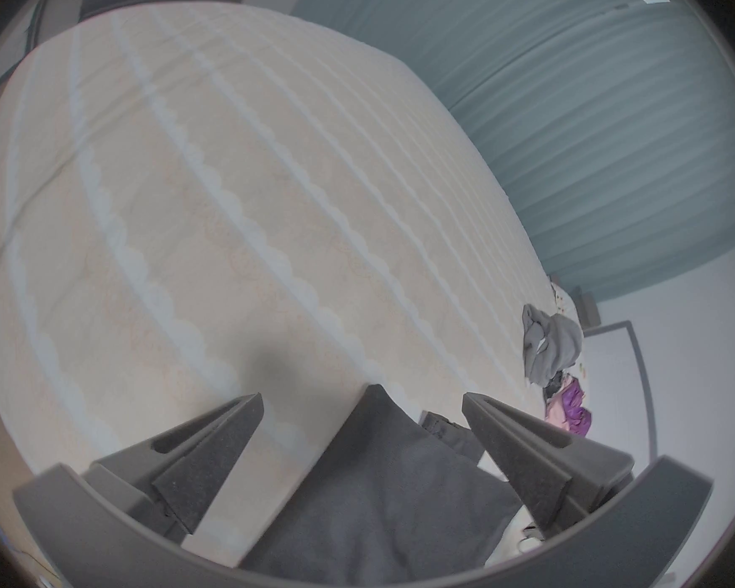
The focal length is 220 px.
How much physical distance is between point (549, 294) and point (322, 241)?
120.7 cm

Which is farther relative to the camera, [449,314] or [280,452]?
[449,314]

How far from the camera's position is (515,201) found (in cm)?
118.4

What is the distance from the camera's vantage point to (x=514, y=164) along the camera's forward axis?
41.41 inches

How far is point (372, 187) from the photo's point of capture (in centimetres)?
23.7

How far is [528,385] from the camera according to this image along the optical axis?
380 mm

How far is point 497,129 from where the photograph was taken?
983 mm

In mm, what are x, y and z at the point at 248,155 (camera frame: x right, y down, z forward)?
(-101, -118, 151)

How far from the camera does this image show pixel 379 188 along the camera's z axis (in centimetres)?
24.3

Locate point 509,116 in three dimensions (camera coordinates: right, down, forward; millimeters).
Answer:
(825, -1021, 894)

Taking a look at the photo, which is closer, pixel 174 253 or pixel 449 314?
pixel 174 253

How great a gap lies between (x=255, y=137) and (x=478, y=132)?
145.0 centimetres

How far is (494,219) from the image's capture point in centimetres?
55.5

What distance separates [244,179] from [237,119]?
7.9 cm

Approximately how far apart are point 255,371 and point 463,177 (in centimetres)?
59.8

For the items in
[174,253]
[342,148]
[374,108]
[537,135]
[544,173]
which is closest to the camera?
[174,253]

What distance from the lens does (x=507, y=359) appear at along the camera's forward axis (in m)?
0.340

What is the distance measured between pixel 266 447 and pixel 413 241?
0.242 metres

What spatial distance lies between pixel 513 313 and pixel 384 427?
0.410m

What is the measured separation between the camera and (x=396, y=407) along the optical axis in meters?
0.160

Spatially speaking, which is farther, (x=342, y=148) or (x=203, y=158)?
(x=342, y=148)

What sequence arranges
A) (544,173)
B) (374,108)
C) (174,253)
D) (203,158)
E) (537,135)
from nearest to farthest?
1. (174,253)
2. (203,158)
3. (374,108)
4. (537,135)
5. (544,173)

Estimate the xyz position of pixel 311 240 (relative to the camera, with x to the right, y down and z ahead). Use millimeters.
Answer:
(-45, -43, 168)
